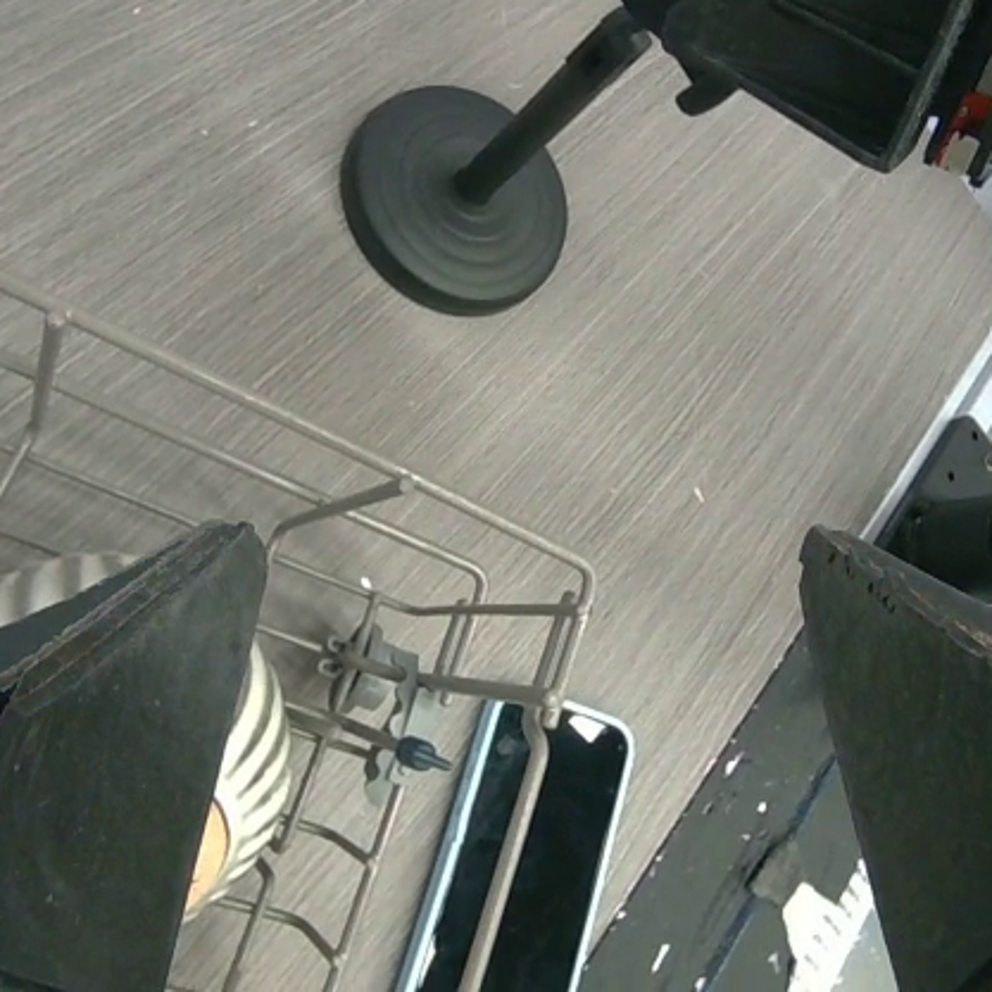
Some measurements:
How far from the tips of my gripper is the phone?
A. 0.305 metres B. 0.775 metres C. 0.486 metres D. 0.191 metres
A.
